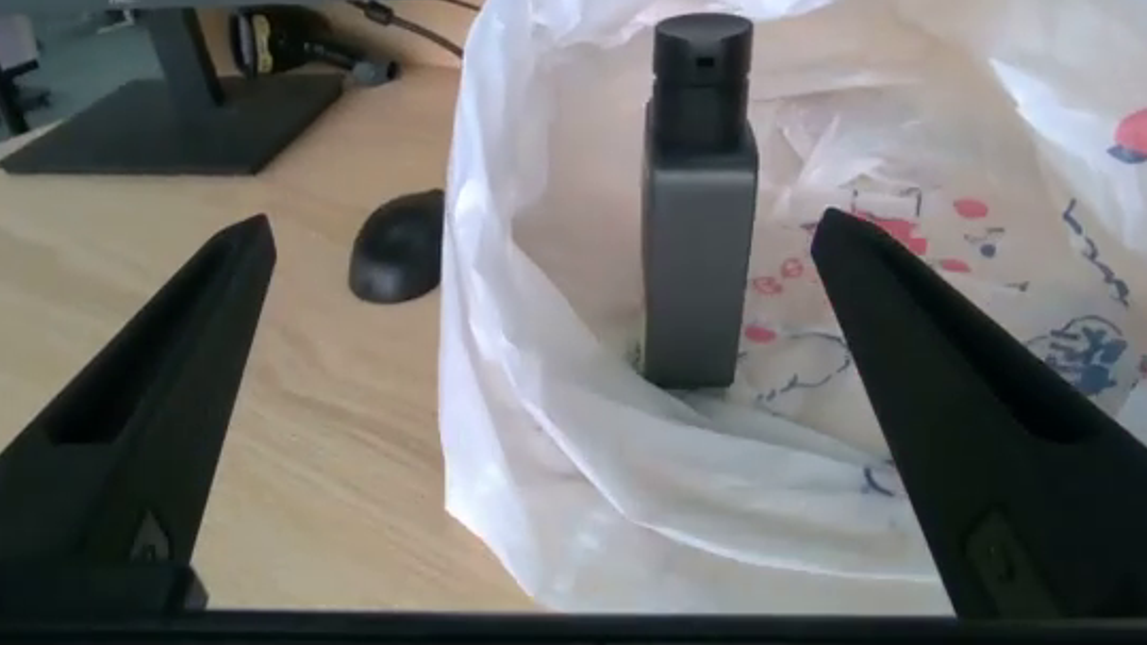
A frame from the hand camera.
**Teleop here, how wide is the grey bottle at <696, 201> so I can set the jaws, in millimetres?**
The breadth of the grey bottle at <696, 201> is about 37 mm.

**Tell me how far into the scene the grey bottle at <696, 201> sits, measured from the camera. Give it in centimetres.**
Relative to the camera, the grey bottle at <696, 201> sits at a depth of 23.6 cm.

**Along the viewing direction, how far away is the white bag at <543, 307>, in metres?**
The depth of the white bag at <543, 307> is 0.246 m.

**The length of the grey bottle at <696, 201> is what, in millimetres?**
The longest side of the grey bottle at <696, 201> is approximately 141 mm.

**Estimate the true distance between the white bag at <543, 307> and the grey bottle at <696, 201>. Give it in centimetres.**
As the crow flies, the white bag at <543, 307> to the grey bottle at <696, 201> is 6.4 cm.

